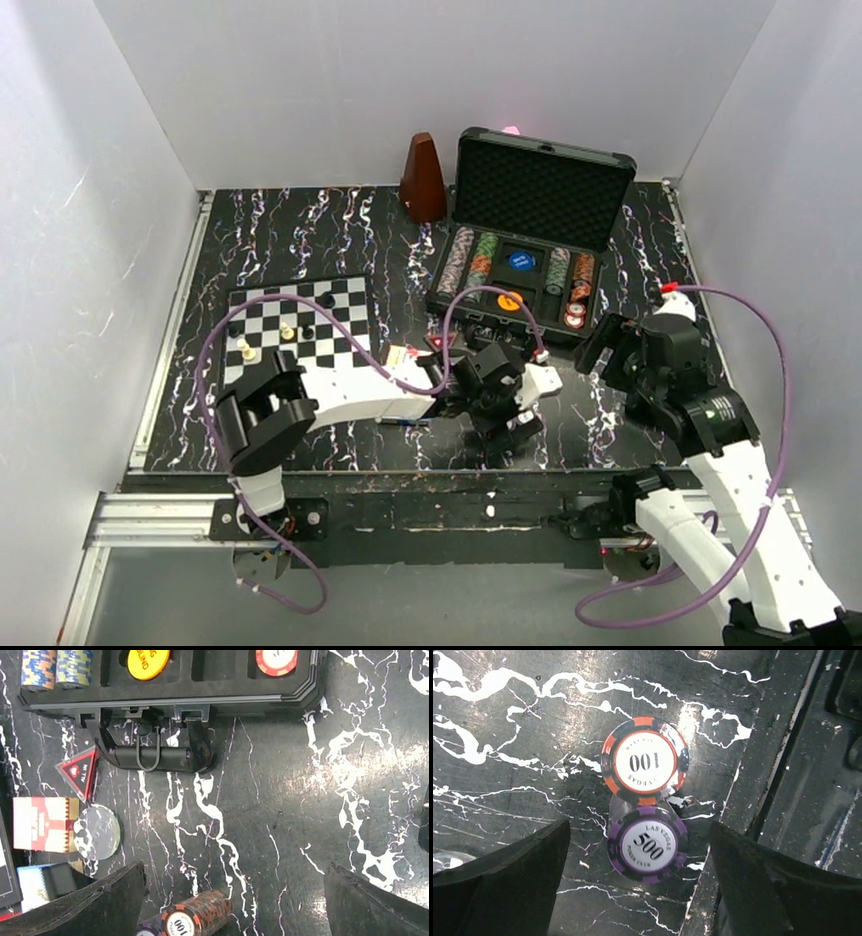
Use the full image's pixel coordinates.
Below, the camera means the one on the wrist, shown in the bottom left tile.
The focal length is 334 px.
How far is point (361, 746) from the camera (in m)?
0.290
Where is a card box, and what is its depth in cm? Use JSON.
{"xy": [44, 823], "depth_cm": 40.2}
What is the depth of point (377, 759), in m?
0.286
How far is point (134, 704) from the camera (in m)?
0.312
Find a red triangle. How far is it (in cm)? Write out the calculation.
Pixel: (81, 770)
Opposite edges: (75, 756), (93, 790)
Apparent size = sqrt((93 - 75)^2 + (790 - 756)^2) = 38 px
True size ≈ 4.7 cm
Distance from the camera = focal length * true size / apparent size = 334 * 4.7 / 38 = 41.3 cm
